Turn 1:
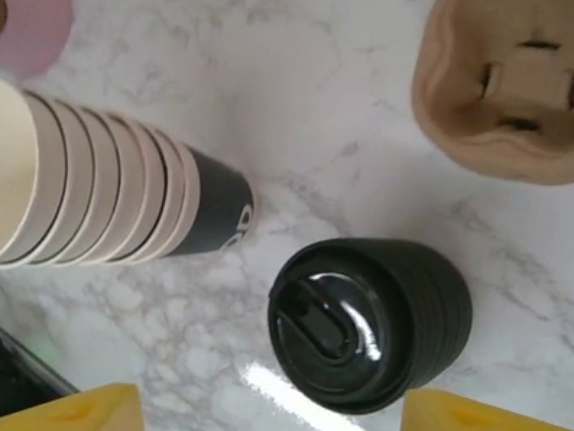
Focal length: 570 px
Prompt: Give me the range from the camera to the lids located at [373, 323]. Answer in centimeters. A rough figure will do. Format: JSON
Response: {"answer_cm": 27}

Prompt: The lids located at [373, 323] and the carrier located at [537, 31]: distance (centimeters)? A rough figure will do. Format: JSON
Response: {"answer_cm": 18}

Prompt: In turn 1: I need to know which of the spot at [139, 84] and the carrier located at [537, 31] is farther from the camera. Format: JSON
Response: {"answer": "spot at [139, 84]"}

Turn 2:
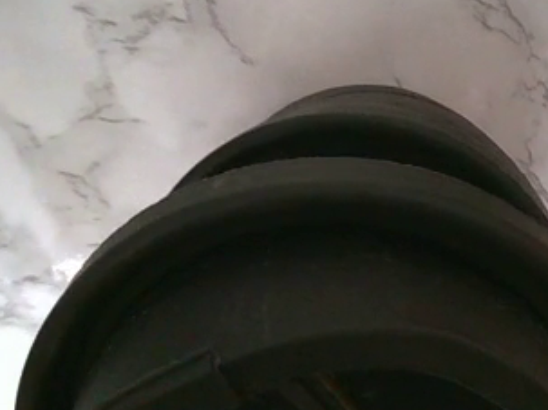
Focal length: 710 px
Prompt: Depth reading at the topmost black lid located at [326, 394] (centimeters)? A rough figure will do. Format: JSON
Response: {"answer_cm": 7}

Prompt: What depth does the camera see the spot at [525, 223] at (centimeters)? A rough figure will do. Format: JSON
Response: {"answer_cm": 8}

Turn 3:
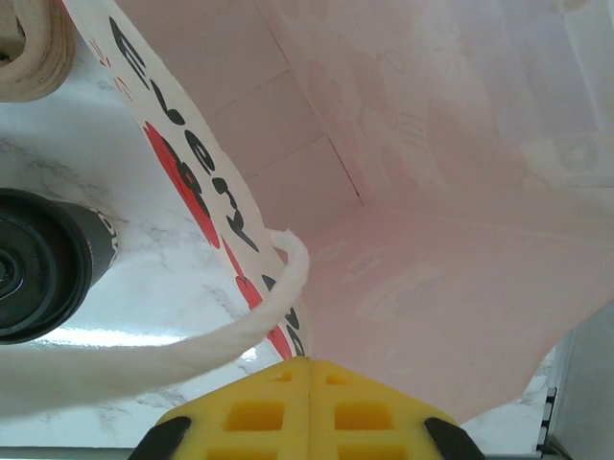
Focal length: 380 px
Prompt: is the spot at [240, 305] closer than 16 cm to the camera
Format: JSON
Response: {"answer": false}

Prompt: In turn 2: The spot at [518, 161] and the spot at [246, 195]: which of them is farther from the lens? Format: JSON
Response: {"answer": "spot at [518, 161]"}

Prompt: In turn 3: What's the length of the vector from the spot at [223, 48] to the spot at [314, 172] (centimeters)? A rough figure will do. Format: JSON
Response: {"answer_cm": 13}

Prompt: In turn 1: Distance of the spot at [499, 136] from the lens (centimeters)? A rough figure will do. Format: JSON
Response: {"answer_cm": 28}

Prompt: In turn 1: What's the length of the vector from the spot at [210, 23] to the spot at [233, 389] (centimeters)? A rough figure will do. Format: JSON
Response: {"answer_cm": 29}

